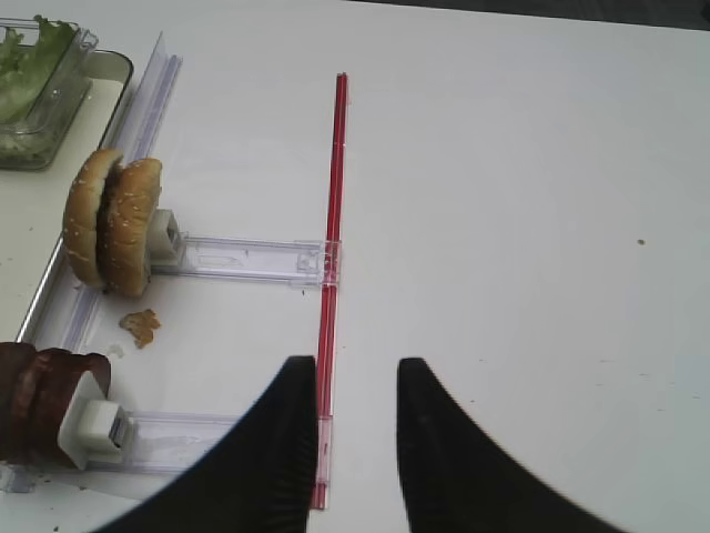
**Question:** I'm wondering how far the point at (660, 499) is from the point at (229, 78). Report lengths in centimetres. Return JSON.
**Answer:** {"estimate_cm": 48.0}

**Question:** How much further from the lens than the point at (367, 249) is the point at (229, 78)? Report lengths in centimetres. Return JSON.
**Answer:** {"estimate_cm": 10.4}

**Question:** Distance of the point at (474, 353) from camera < 15 centimeters? Return JSON.
**Answer:** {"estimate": false}

**Question:** Say the depth of the point at (681, 466). Report lengths in centimetres. Return JSON.
**Answer:** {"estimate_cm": 34.0}

